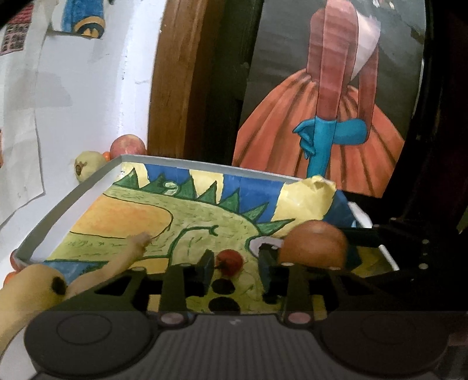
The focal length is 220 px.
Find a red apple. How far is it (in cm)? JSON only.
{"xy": [127, 144], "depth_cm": 33.0}
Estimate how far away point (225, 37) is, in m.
0.466
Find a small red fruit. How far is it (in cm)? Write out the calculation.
Location: (230, 262)
Opposite edges: (219, 252), (238, 271)
Size in the image = sqrt((238 - 219)**2 + (271 - 252)**2) = 27 px
True size ~ 2.5 cm
Depth = focal length * true size / size in the image = 220 * 2.5 / 27 = 20.4 cm
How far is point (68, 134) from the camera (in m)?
0.236
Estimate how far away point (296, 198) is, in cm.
34.2
